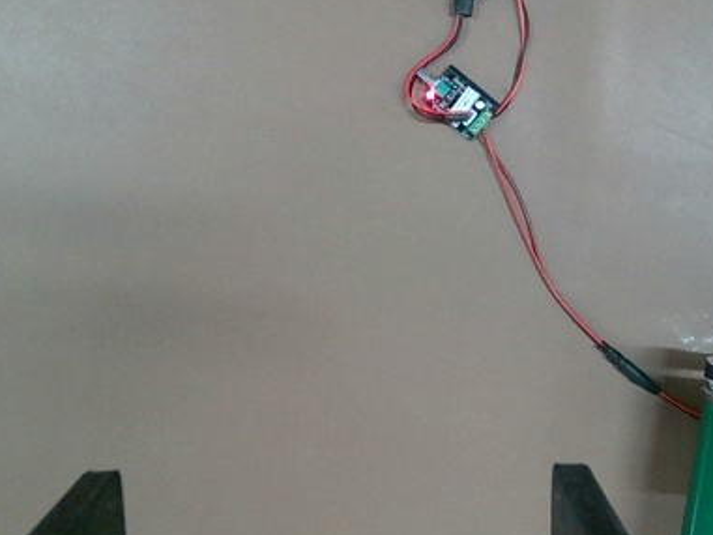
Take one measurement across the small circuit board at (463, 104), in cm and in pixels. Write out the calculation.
True size: about 5.0 cm
Opposite edges: (437, 78), (485, 126)
Size in the image = sqrt((485 - 437)^2 + (126 - 78)^2) = 68 px
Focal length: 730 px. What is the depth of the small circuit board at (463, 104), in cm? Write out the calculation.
Depth = focal length * true size / size in the image = 730 * 5.0 / 68 = 53.7 cm
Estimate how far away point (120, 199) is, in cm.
56.1
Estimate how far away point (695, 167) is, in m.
0.553
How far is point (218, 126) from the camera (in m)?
0.555
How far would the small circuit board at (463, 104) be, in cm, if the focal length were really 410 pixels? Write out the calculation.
Depth = focal length * true size / size in the image = 410 * 5.0 / 68 = 30.1 cm
